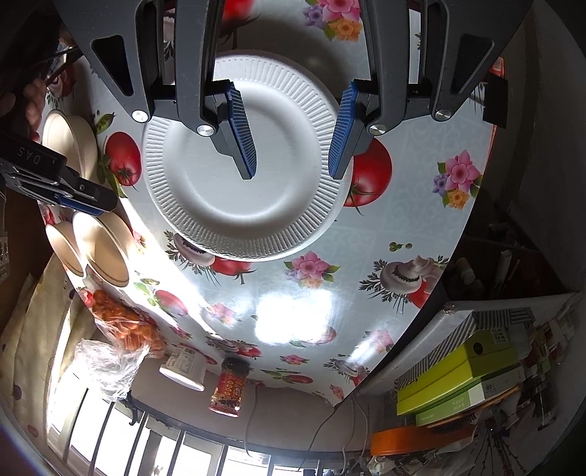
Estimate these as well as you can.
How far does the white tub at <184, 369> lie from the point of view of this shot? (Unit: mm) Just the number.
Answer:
401
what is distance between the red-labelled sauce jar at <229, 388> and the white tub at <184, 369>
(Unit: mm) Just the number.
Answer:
117
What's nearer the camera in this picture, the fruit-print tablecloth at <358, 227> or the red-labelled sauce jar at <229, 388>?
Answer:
fruit-print tablecloth
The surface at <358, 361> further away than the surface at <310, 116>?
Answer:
yes
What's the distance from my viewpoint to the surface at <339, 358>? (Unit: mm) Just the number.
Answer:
367
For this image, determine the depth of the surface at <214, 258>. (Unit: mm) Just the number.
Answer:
256
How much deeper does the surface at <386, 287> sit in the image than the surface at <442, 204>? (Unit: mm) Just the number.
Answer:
67
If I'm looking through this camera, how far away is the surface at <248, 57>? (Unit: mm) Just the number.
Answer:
117
